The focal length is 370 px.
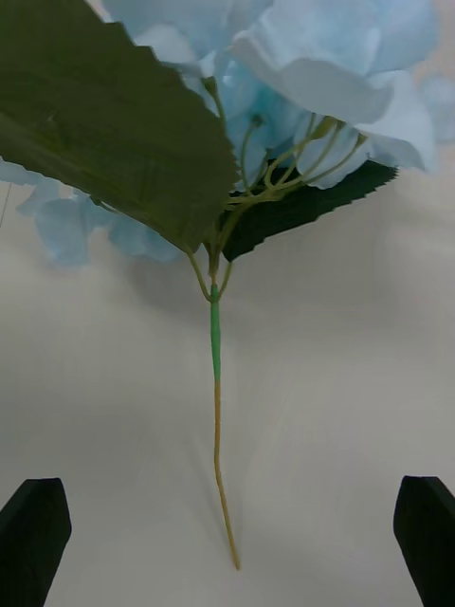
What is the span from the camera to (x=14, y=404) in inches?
9.59

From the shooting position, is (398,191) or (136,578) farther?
(136,578)

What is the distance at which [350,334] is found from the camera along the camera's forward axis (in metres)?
0.202

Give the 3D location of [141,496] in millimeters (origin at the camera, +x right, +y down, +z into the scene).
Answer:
(-51, 121, 233)

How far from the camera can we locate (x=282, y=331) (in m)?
0.208

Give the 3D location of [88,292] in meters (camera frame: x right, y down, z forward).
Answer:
(-0.082, -0.007, 0.227)

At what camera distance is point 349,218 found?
19.7 centimetres

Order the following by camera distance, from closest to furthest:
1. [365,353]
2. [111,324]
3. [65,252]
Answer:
[65,252], [365,353], [111,324]

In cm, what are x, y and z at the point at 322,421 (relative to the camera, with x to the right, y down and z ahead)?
(5.6, 6.6, 20.9)

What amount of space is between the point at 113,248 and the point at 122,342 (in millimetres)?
57

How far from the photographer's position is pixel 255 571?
0.224 metres

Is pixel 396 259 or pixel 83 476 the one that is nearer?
pixel 396 259

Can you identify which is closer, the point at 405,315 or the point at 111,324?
the point at 405,315

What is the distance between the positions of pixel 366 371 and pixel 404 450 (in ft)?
0.158

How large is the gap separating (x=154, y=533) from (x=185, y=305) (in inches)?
5.78

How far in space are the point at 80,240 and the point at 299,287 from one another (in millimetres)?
115

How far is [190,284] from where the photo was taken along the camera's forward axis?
0.705 feet

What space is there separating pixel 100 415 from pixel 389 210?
0.206m

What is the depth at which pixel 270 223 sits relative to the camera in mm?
156

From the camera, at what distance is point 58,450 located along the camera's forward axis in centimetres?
24.1

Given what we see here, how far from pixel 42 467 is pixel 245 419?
0.465 feet

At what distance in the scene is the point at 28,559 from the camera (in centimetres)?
8.1

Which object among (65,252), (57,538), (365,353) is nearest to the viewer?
(57,538)
